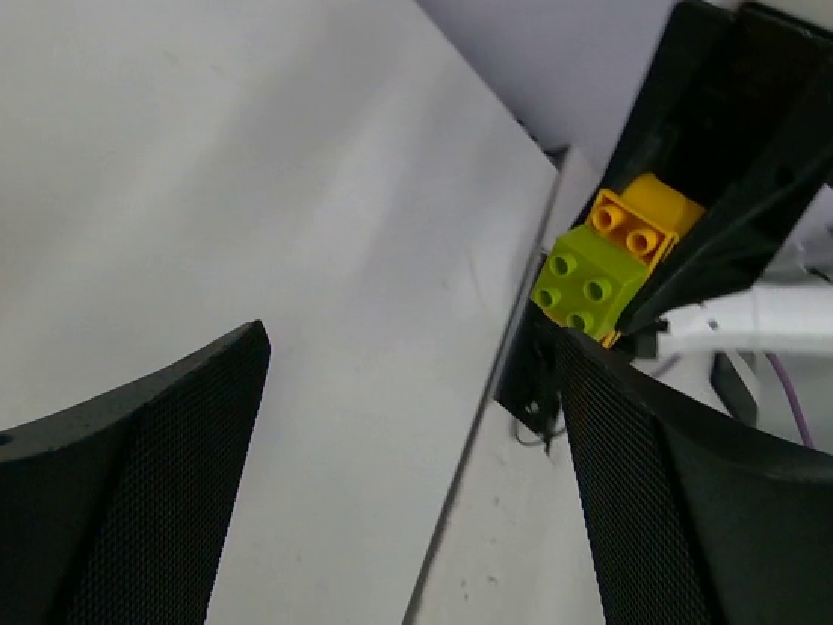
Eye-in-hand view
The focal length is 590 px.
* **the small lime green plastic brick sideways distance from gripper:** 60mm right
